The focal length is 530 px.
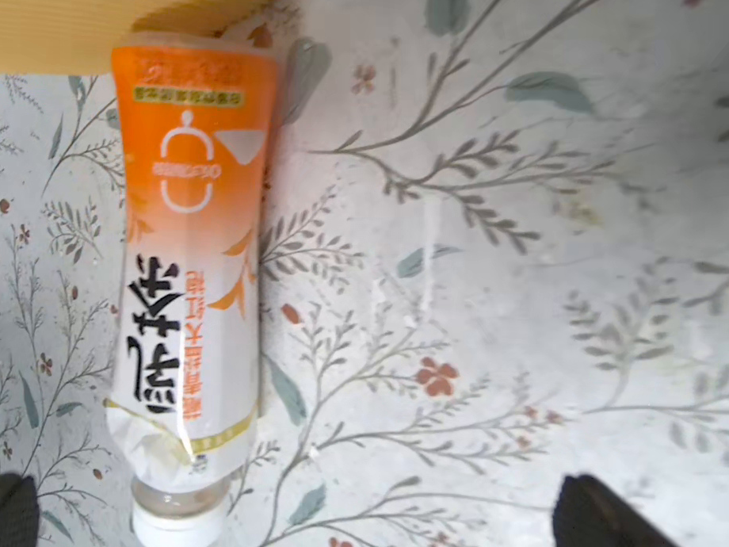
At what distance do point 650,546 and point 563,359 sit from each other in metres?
0.10

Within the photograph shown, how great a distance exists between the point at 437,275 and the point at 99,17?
13.9 cm

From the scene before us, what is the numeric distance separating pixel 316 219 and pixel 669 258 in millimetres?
115

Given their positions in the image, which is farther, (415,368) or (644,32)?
(415,368)

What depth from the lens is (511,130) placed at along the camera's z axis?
0.17 metres

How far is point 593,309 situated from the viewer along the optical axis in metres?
0.17

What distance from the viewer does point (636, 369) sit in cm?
16.9

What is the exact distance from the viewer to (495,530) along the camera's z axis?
200 mm

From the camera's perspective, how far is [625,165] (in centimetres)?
15.8

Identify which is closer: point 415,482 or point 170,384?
point 170,384

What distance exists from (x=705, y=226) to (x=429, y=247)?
7.7 centimetres

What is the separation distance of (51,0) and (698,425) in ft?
0.70

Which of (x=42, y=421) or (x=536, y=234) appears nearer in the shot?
(x=536, y=234)

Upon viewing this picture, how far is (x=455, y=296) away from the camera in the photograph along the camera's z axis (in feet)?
0.62

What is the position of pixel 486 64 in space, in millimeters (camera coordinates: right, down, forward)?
(38, -63, 168)

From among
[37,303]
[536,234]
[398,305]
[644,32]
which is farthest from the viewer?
[37,303]

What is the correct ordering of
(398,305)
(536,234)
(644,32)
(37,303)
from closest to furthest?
(644,32) → (536,234) → (398,305) → (37,303)

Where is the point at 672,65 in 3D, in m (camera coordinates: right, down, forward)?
(0.081, -0.053, 0.148)

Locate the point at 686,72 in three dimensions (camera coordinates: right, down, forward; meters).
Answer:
(0.084, -0.051, 0.147)

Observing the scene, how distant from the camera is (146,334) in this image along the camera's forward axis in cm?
18.7

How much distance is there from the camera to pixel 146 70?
15.9cm

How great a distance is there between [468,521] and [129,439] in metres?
0.13

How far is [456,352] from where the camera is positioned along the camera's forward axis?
193 millimetres
